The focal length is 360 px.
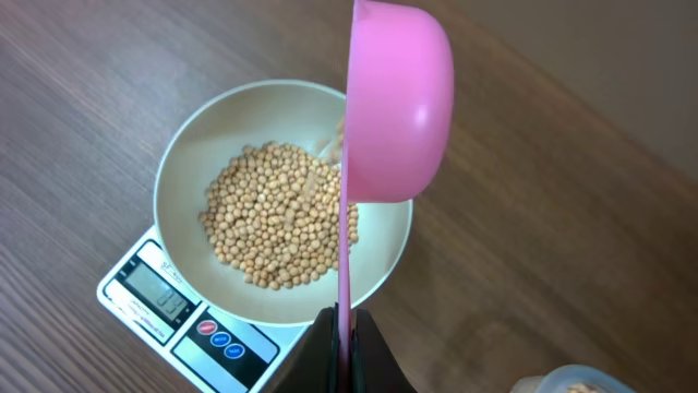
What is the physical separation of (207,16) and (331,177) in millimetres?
243

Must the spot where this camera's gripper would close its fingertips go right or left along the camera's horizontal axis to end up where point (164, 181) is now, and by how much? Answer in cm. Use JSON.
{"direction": "left", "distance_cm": 11.6}

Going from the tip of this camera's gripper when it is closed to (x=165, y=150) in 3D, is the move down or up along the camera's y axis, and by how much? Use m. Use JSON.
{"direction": "up", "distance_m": 0.078}

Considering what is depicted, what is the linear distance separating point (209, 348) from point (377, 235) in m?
0.16

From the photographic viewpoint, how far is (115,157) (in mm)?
324

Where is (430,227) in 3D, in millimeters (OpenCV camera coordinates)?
(84, 32, 351)

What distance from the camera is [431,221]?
35.3 centimetres

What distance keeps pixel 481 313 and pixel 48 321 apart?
0.37 meters

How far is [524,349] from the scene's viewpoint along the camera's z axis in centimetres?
33.1

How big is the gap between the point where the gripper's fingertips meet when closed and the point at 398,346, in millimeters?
246

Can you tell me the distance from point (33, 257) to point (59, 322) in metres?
0.06

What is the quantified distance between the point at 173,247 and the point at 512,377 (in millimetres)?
310

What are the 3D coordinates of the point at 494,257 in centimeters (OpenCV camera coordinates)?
(14.9, 6.1, 35.3)

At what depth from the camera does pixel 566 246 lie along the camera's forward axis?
0.37 metres

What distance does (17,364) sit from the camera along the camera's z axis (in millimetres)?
269

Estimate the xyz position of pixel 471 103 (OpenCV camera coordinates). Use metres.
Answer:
(0.144, -0.106, 0.403)

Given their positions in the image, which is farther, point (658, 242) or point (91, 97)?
point (658, 242)

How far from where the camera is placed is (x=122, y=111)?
0.34 meters

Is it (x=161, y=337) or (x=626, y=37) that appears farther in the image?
(x=626, y=37)

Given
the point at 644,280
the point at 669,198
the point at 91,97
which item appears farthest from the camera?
the point at 669,198

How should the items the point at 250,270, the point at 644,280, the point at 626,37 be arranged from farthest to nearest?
the point at 626,37
the point at 644,280
the point at 250,270

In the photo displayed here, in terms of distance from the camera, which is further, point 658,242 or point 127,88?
point 658,242

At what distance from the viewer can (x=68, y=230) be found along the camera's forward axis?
0.30 meters

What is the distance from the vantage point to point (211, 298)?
0.21 m

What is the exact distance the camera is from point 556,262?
361 mm

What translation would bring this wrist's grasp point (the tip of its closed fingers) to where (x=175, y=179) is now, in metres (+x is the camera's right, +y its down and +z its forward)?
(-0.114, -0.046, 0.142)

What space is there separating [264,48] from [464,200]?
0.27 m
